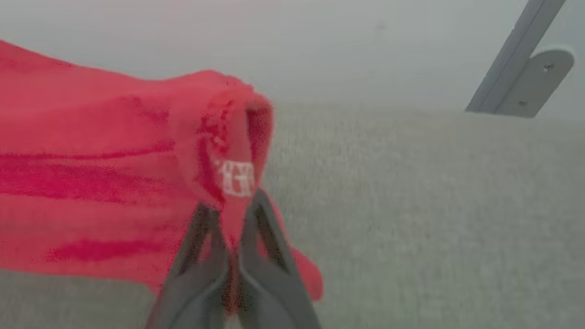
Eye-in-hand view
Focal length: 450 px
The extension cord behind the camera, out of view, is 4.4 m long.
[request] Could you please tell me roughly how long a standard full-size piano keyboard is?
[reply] A standard 88-key piano keyboard is roughly 1.2 metres long.
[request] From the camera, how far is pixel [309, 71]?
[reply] 0.432 meters
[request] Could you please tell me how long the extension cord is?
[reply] It is 4.4 m long.
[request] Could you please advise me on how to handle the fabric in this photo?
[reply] Grip it gently by a fold and lift it slowly so that it doesn't snag or slip.
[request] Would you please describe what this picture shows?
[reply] A dark gripper is at a piece of red fabric with a small pale patch on it, above a grey-green surface, with a pale wall and a grey metal piece behind.
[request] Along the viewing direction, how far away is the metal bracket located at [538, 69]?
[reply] 0.445 meters
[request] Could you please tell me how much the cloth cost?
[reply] The photo can't tell me its price.
